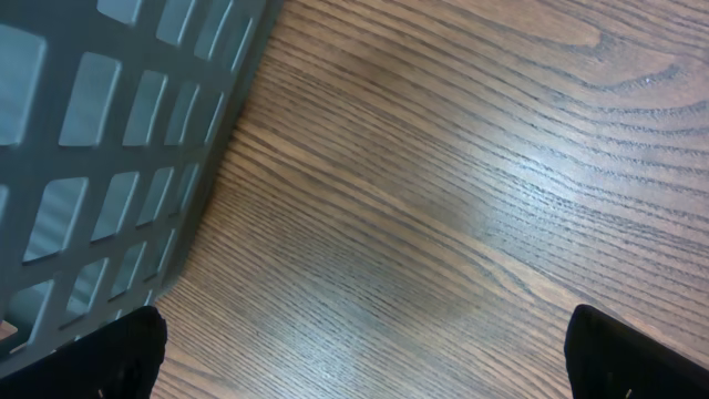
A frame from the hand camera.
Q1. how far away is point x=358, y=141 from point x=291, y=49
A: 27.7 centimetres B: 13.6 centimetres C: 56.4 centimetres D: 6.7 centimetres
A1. D

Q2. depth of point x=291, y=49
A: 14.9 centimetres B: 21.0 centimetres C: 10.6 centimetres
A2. B

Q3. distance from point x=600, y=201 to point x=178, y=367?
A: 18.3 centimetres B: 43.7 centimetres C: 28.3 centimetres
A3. C

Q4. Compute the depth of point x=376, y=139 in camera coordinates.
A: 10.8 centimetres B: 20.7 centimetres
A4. B

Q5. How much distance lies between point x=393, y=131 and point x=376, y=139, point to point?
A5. 1.1 centimetres

